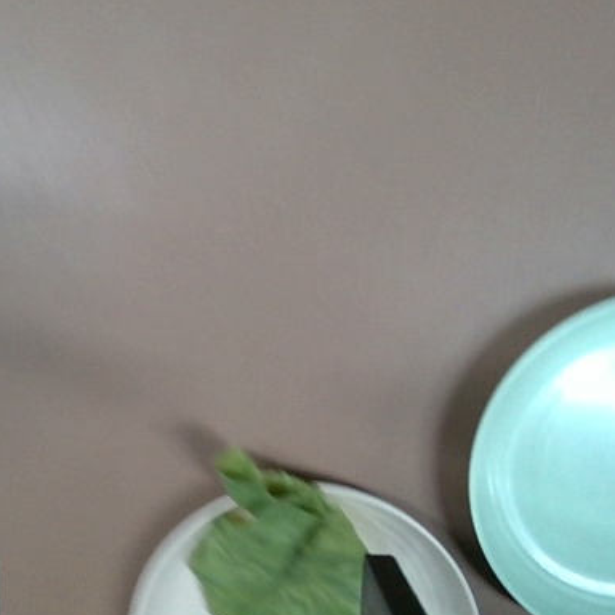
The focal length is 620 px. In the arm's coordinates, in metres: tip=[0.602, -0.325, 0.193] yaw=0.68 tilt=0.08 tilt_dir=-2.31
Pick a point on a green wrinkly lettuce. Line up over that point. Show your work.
Green wrinkly lettuce: pixel (276, 566)
Going straight down, the gripper lands at: (228, 423)
Gap right in the picture ≈ 0.027 m
Gap up in the picture ≈ -0.076 m
Picture right, in the arm's axes = (cos(yaw), sin(yaw)) = (cos(0.68), sin(0.68)) = (0.778, 0.629)
Picture up, in the arm's axes = (-sin(yaw), cos(yaw)) = (-0.629, 0.778)
Move = gap right × picture right + gap up × picture up = 0.027 × (0.778, 0.629) + (-0.076) × (-0.629, 0.778) = (0.069, -0.042) m
Goal = tip + move = (0.602, -0.325) + (0.069, -0.042) = (0.671, -0.367) m
Distance to move = √(0.069² + (-0.042)²) = 0.081 m
Lined up before moving (within 0.02 m)? 0.081 ≥ 0.02, so no
